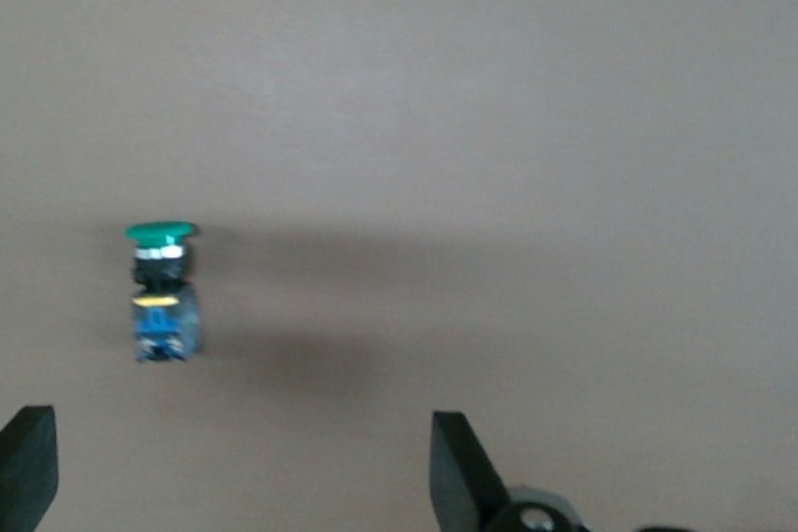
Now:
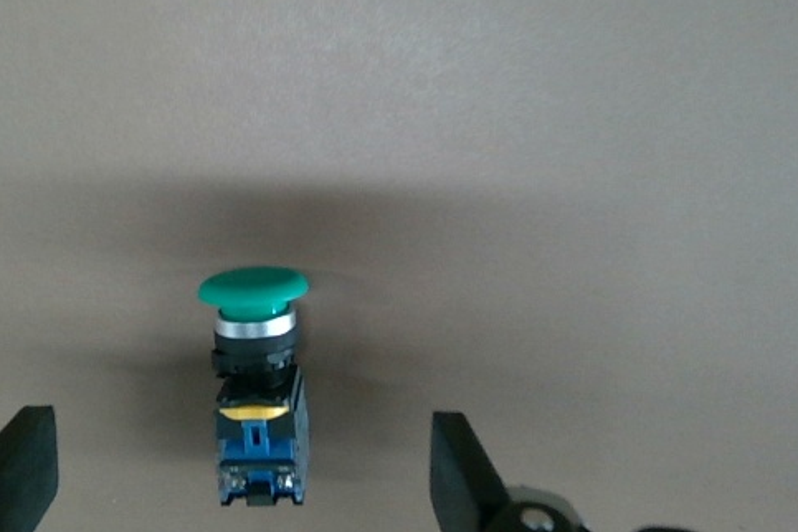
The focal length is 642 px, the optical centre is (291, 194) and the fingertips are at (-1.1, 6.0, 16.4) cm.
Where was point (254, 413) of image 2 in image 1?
[153, 302]
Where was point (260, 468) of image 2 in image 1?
[159, 338]
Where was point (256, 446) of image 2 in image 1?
[157, 324]
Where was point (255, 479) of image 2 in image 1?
[157, 346]
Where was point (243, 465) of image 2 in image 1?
[149, 336]
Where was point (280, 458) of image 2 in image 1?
[170, 331]
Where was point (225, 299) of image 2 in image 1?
[139, 234]
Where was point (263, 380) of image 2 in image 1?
[163, 285]
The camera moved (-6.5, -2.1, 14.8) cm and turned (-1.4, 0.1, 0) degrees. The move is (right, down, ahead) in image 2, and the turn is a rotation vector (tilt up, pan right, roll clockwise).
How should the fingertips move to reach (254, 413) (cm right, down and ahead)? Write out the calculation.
Match in image 1: (153, 302)
Lens distortion: small
Without the rotation = (153, 302) rotated by (1.4, -0.1, 0) degrees = (152, 286)
Parallax in y = 286 - 413 = -127 px
Pixels from centre = 286 - 194 = 92 px
Depth = (focal length · move down - pixels from centre · move ahead) / parallax = (642 · (-2.1) - 92 · 14.8) / (-127) = (-1348.2 - 1361.6) / (-127) = -2709.8 / (-127) = 21.3 cm
Right of the camera = (x - centre x) · depth / focal length = (254 - 291) · 21.3 / 642 = -1.2 cm
Down from the camera = (y - centre y) · depth / focal length = (413 - 194) · 21.3 / 642 = 7.3 cm
Offset = (right, down, depth) - fingertips = (-1.2, 7.3, 21.3) - (-1.1, 6.0, 16.4) = (-0.1, 1.3, 4.9) cm
Between the fingers? no
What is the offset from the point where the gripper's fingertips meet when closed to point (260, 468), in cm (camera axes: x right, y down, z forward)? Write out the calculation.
Match in image 1: (159, 338)
Lens distortion: small
Without the rotation = (159, 338) rotated by (1.4, -0.1, 0) degrees = (159, 322)
Parallax in y = 322 - 468 = -146 px
Pixels from centre = 322 - 194 = 128 px
Depth = (focal length · move down - pixels from centre · move ahead) / parallax = (642 · (-2.1) - 128 · 14.8) / (-146) = (-1348.2 - 1894.4) / (-146) = -3242.6 / (-146) = 22.2 cm
Right of the camera = (x - centre x) · depth / focal length = (260 - 291) · 22.2 / 642 = -1.1 cm
Down from the camera = (y - centre y) · depth / focal length = (468 - 194) · 22.2 / 642 = 9.5 cm
Offset = (right, down, depth) - fingertips = (-1.1, 9.5, 22.2) - (-1.1, 6.0, 16.4) = (0.0, 3.5, 5.8) cm
Between the fingers? no
